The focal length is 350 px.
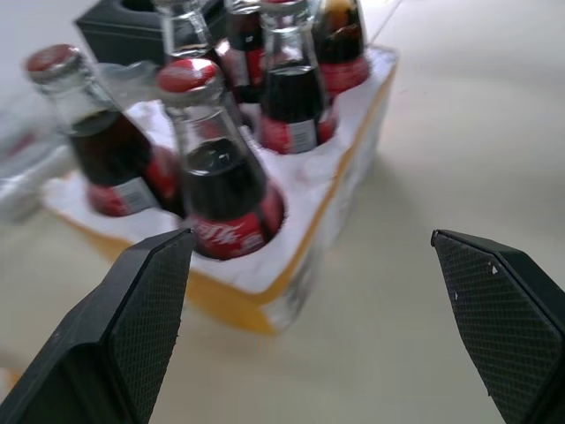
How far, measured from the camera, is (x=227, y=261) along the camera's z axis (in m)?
0.181

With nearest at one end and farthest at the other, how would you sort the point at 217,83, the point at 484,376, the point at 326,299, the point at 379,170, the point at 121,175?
the point at 484,376 < the point at 217,83 < the point at 121,175 < the point at 326,299 < the point at 379,170

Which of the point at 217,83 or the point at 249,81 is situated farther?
the point at 249,81

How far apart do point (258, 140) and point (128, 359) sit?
0.198m

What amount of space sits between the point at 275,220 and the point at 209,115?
7.3 centimetres

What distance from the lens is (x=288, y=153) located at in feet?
0.764

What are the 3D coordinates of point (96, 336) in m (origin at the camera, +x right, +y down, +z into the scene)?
(-0.030, 0.020, 0.056)

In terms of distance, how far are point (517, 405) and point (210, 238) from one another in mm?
144

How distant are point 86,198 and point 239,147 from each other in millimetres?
109

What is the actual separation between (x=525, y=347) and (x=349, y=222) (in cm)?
24.4

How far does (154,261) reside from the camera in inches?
2.95

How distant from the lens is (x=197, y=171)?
0.533ft

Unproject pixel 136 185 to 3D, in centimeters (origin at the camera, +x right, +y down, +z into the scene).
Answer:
(-8.4, -1.7, 20.2)

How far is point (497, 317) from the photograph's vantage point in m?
0.073

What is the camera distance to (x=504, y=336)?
7.1cm

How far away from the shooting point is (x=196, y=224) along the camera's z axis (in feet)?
0.596

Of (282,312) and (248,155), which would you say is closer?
(248,155)

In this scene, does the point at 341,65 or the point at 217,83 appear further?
the point at 341,65

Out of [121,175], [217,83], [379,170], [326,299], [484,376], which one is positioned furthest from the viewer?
[379,170]

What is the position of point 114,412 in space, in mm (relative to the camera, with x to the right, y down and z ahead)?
(-30, 35, 62)

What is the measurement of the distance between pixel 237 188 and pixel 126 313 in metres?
0.113

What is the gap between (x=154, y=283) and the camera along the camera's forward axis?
7.3 centimetres

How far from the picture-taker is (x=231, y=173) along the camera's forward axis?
0.166 m
